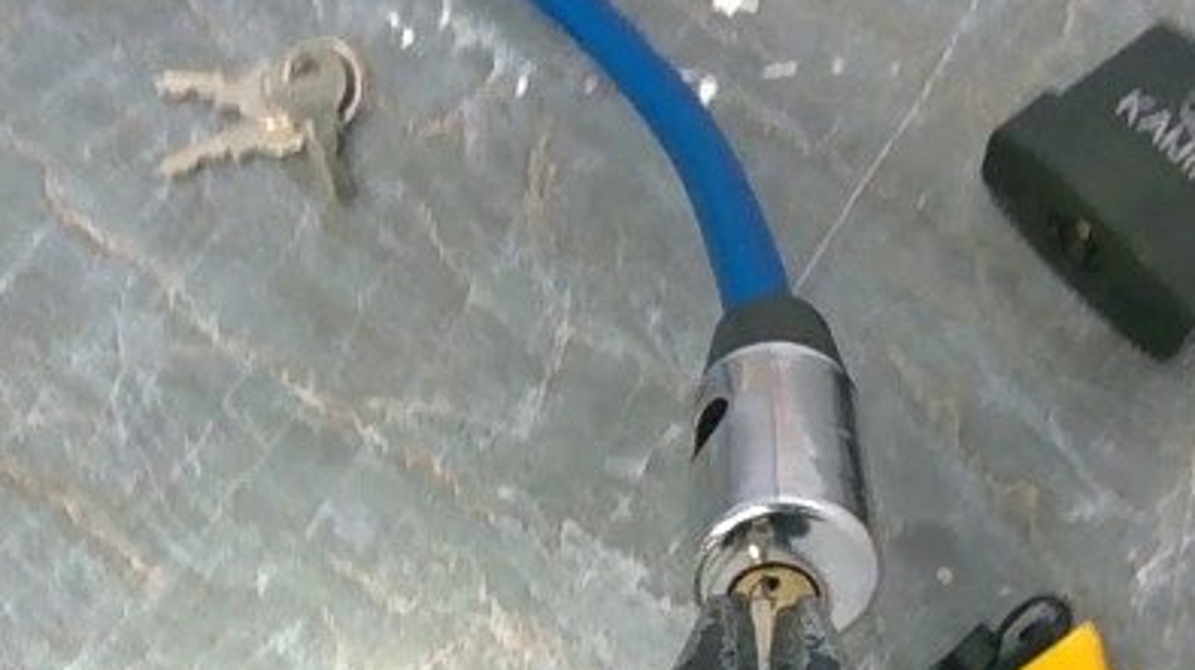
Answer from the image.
### Hey, quick one: is the silver lock cylinder or the black padlock the smaller object in real life?
the silver lock cylinder

### Horizontally in the photo, is the path from the silver lock cylinder to the black padlock to the right or to the left?
right

### If the robot picked up the black padlock, which way would it have to carry it in the image to reach the silver lock cylinder, down or up?
down

### Is the black padlock closer to the camera than the silver lock cylinder? Answer closer if so, farther if not.
farther

